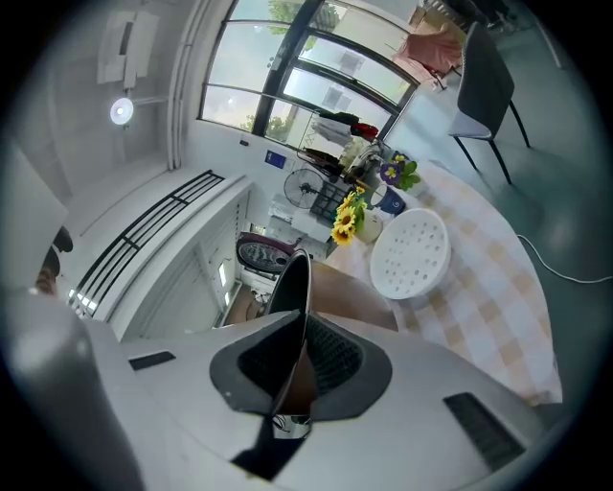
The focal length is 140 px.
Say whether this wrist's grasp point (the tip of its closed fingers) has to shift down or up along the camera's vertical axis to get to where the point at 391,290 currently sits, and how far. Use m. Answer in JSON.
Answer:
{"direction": "down", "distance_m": 0.059}

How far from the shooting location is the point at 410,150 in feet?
5.03

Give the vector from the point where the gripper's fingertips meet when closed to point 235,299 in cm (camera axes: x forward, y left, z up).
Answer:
(579.9, 317.1, -249.1)

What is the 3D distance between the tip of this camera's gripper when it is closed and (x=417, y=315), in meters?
0.27

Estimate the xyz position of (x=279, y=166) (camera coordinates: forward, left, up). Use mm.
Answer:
(3000, 596, 1720)

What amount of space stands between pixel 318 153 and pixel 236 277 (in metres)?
6.38

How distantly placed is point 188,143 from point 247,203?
2418 millimetres

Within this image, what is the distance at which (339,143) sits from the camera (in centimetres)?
243.7

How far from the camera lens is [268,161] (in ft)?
9.70

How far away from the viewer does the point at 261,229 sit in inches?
180.33

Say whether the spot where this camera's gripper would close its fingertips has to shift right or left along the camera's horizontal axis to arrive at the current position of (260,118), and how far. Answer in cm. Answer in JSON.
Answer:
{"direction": "left", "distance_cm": 98.1}

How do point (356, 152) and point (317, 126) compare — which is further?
point (356, 152)

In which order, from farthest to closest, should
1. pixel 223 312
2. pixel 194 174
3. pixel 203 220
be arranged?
pixel 223 312 > pixel 194 174 > pixel 203 220

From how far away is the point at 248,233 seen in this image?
48.4 cm

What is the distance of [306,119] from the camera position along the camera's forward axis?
242.7cm

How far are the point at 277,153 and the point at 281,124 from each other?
66.5 centimetres

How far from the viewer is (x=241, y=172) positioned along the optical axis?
3210 mm

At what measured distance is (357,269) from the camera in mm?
520

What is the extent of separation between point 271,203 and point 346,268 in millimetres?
3119

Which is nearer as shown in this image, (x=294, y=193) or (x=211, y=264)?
(x=294, y=193)

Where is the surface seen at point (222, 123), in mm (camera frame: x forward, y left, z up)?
(2576, 1977, 2854)

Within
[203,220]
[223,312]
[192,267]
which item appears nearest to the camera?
[203,220]

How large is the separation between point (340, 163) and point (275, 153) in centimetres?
142.3

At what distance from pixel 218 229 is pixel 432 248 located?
3.83 m

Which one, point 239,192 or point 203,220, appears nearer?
point 203,220

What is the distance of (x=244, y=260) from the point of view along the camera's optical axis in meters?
0.63

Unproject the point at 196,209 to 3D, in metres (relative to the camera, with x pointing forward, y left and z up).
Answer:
(2.079, 1.839, 0.567)
